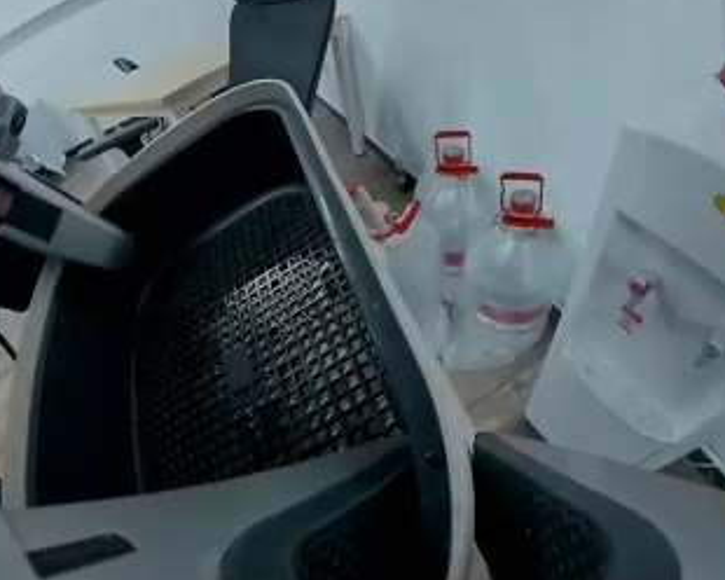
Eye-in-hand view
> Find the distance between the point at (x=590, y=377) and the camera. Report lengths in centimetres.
48.4 centimetres
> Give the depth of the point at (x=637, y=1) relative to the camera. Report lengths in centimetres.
35.0 centimetres
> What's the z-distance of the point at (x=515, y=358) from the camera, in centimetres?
98.5 centimetres
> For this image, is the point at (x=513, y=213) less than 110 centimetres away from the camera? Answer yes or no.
yes
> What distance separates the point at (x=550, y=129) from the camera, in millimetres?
689 millimetres
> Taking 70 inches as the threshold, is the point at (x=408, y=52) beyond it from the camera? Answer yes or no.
no
